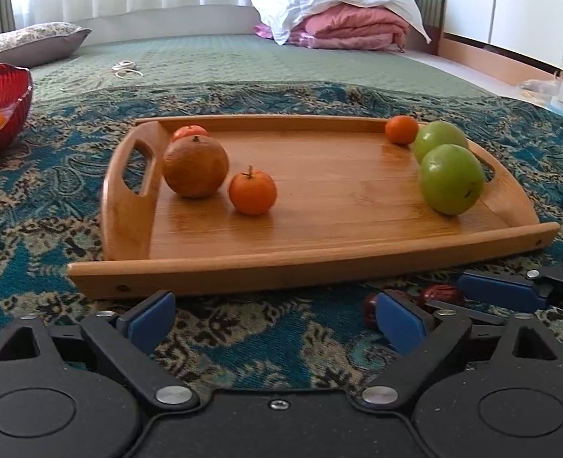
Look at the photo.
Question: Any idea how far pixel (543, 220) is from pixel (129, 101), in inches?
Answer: Around 24 in

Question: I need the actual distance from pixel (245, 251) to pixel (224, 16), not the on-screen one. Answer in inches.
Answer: Around 63 in

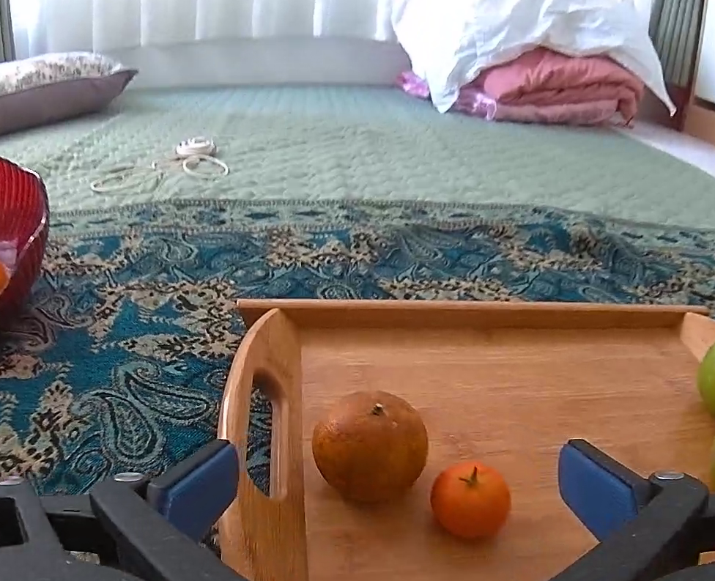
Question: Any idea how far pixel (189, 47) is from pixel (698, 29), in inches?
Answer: Around 64 in

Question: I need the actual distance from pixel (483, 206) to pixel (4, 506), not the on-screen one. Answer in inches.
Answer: Around 24 in

